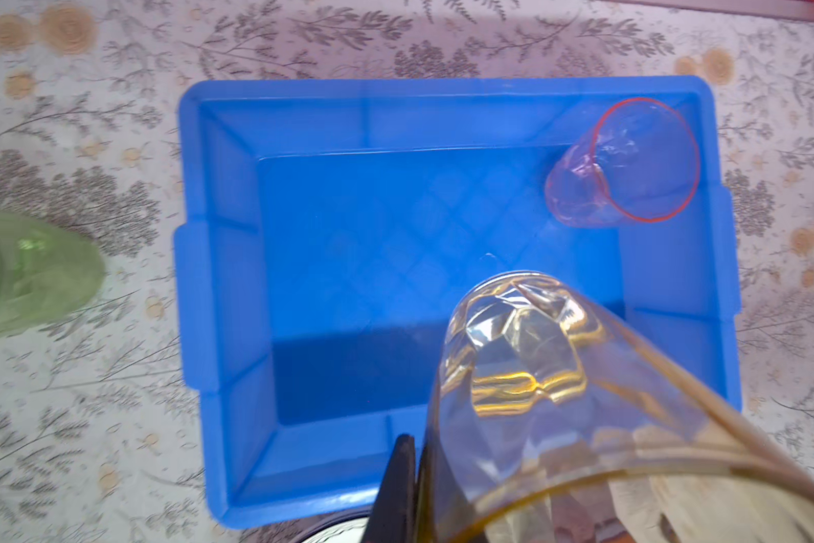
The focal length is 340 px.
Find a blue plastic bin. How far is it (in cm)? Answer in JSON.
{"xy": [365, 197], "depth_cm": 30.5}
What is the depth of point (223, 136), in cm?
22.9
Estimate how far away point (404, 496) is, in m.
0.068
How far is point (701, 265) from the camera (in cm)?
26.1
